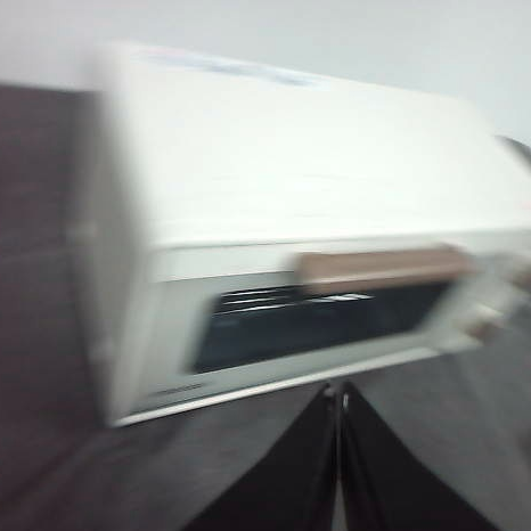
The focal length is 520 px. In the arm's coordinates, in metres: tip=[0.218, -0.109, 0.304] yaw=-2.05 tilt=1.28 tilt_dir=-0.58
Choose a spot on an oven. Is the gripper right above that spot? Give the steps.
Oven: at (308, 227)
Going straight down, the gripper lands: below the image
Error right in the image ≈ 0.004 m
Error up in the image ≈ 0.178 m
Image right, in the arm's axes = (cos(yaw), sin(yaw)) = (cos(-2.05), sin(-2.05)) = (-0.461, -0.887)
Image up, in the arm's axes = (-sin(yaw), cos(yaw)) = (0.887, -0.461)
Move = error right × image right + error up × image up = 0.004 × (-0.461, -0.887) + 0.178 × (0.887, -0.461) = (0.156, -0.086) m
New position = tip + move = (0.218, -0.109) + (0.156, -0.086) = (0.374, -0.195) m
Length of the move = √(0.156² + (-0.086)²) = 0.178 m
Lined up (within 0.02 m)? 0.178 ≥ 0.02, so no
